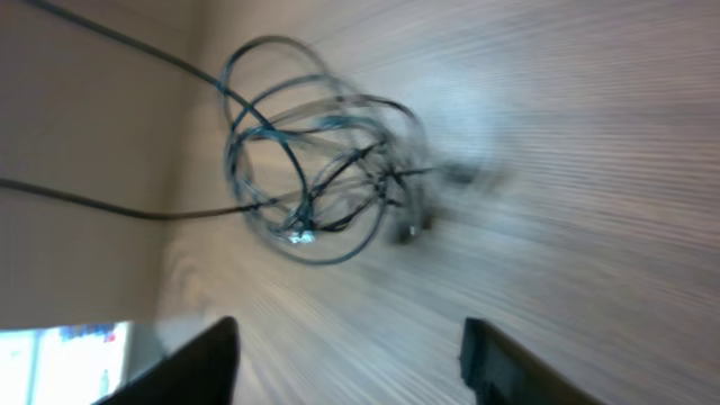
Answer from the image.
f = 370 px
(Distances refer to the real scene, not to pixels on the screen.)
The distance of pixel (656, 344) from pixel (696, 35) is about 13.6 centimetres.
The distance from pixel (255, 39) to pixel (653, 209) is 52.7 centimetres.
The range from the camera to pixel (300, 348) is 37.3 centimetres.
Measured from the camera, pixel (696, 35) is 15.7 centimetres away.
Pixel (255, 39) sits 53.7 centimetres from the camera.
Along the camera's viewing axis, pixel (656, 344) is 15.9 centimetres out.
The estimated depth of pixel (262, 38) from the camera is 51.8 centimetres.
